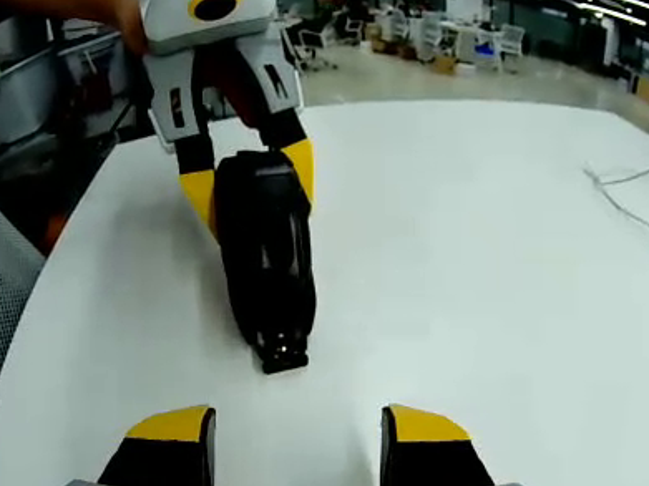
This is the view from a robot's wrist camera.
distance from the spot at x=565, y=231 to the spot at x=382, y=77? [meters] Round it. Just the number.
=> 3.70
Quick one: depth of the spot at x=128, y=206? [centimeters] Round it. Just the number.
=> 32
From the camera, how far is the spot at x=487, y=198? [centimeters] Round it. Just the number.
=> 29
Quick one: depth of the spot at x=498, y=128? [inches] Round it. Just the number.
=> 17
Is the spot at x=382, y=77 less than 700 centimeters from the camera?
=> Yes
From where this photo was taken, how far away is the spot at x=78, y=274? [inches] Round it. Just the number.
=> 9
